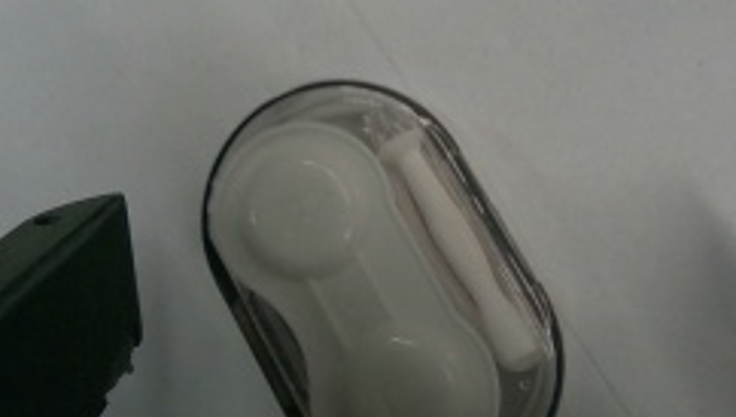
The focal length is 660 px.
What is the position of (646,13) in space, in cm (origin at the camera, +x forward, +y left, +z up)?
(11.1, -4.8, 3.4)

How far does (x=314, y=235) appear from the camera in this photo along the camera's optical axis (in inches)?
3.84

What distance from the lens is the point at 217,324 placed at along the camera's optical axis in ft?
0.384

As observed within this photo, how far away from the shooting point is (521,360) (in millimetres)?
93

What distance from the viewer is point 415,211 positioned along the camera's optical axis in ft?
0.316

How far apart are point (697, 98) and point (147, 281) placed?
0.330 ft

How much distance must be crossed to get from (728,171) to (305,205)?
70mm

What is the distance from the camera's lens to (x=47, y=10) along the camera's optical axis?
126 mm

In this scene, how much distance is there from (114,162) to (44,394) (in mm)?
59

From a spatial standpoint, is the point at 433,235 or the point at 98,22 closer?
the point at 433,235

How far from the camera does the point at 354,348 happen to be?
96 millimetres

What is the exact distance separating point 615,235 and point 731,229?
0.019 m

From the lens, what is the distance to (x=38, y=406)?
7.0 centimetres

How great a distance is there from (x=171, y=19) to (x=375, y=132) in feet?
0.168

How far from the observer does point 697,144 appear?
0.108 m

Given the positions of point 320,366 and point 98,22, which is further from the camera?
point 98,22

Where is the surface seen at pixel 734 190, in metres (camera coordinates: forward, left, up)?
(0.107, -0.061, 0.003)

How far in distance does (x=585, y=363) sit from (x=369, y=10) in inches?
2.81

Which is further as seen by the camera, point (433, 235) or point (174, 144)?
point (174, 144)

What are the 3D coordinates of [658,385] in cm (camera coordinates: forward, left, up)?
(10.6, -4.7, -2.9)

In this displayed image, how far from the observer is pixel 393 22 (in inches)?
4.62
